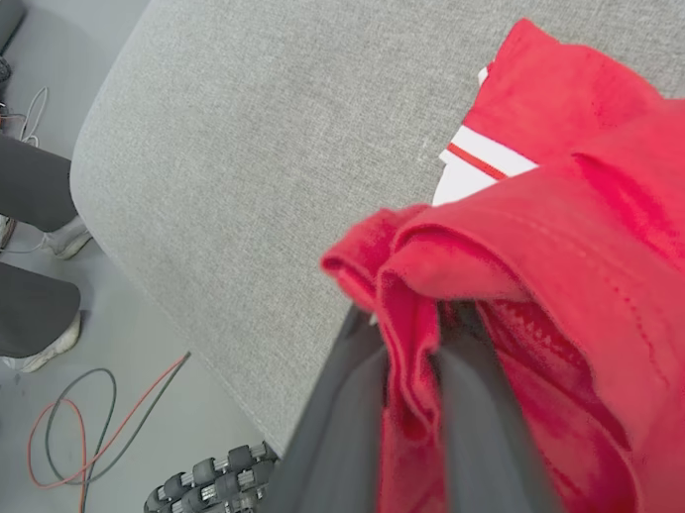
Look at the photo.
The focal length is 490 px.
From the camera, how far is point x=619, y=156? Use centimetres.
11.2
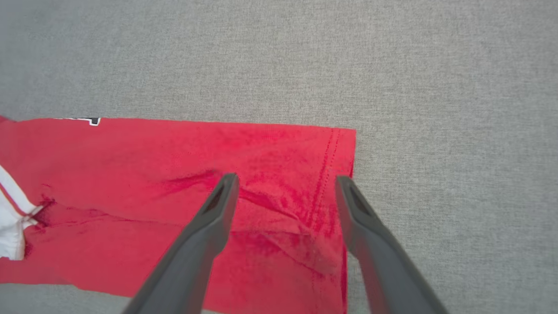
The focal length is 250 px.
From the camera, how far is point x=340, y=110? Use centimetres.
18.8
